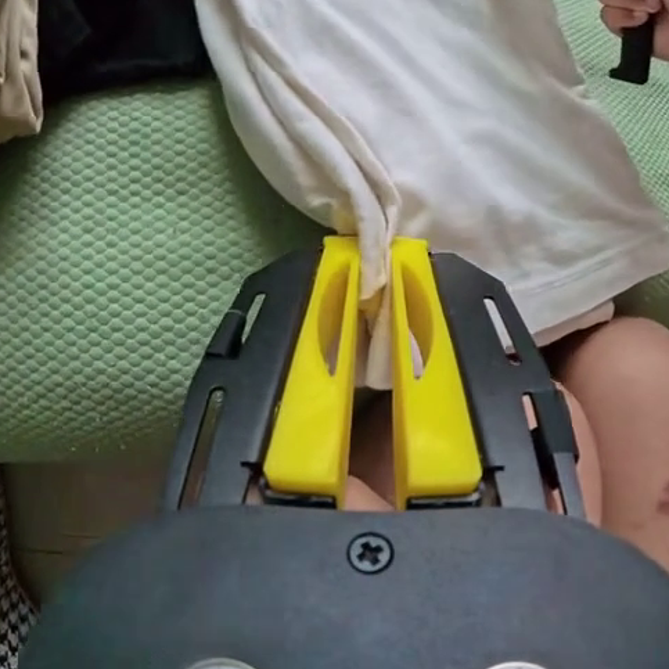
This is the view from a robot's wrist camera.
The range from the camera to pixel <103, 65> is 5.9 inches.
The z-distance from the camera to pixel <219, 263> is 7.0 inches.
Measured from the camera, the farther of pixel <50, 180> and pixel <569, 266> is pixel <569, 266>.
Comparing pixel <470, 331> with pixel <626, 2>, the nearer to the camera is pixel <470, 331>.
